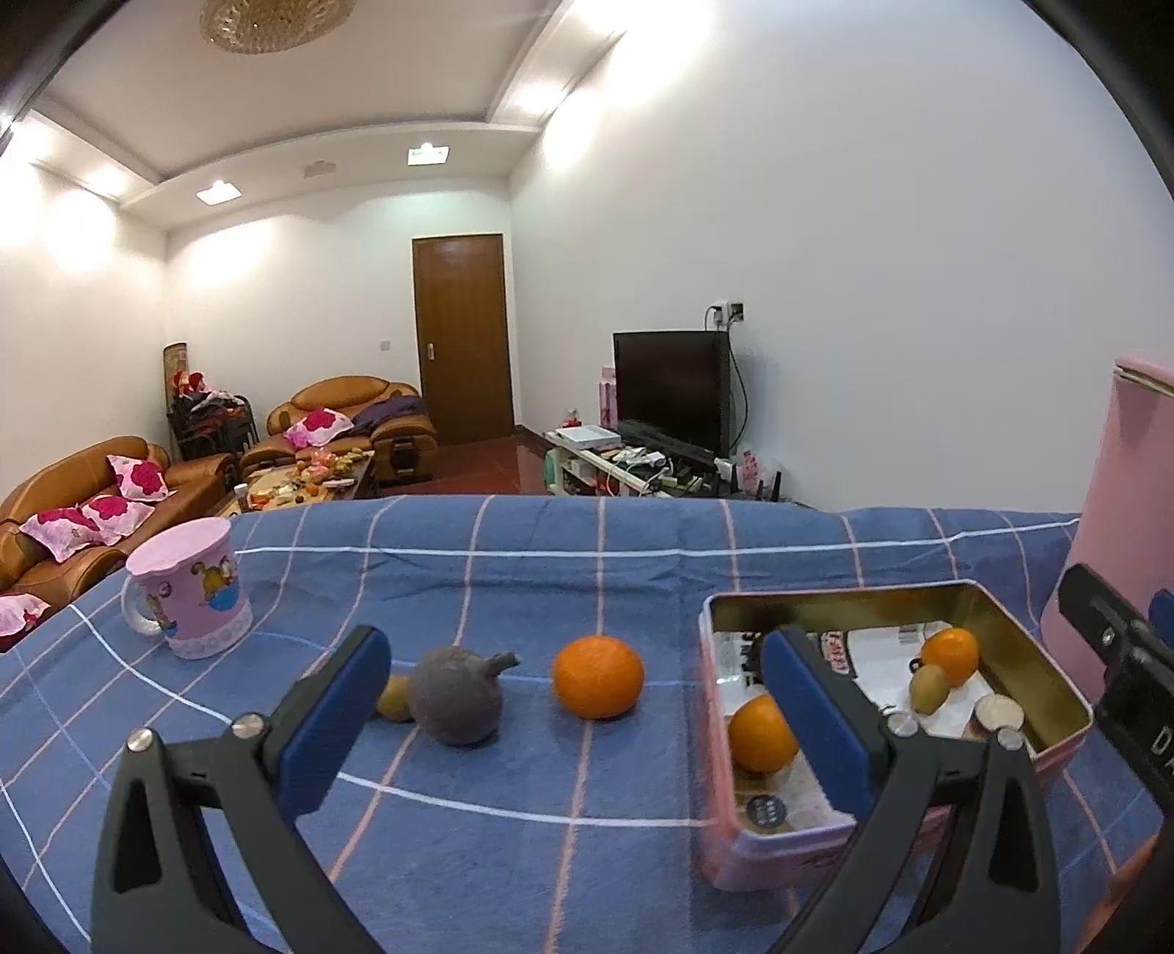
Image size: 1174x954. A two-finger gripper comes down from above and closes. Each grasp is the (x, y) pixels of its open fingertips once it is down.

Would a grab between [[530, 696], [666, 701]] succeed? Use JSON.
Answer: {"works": false, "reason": "blocked"}

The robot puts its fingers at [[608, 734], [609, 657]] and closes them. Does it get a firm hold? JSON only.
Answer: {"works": true}

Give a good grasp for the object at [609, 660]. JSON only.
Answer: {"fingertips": [[538, 669], [660, 724]]}

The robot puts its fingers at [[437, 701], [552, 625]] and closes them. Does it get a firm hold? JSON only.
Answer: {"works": false, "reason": "finger_hits_object"}

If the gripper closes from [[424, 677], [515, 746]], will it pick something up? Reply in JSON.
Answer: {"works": true}

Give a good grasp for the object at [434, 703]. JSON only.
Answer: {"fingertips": [[398, 744], [522, 674]]}

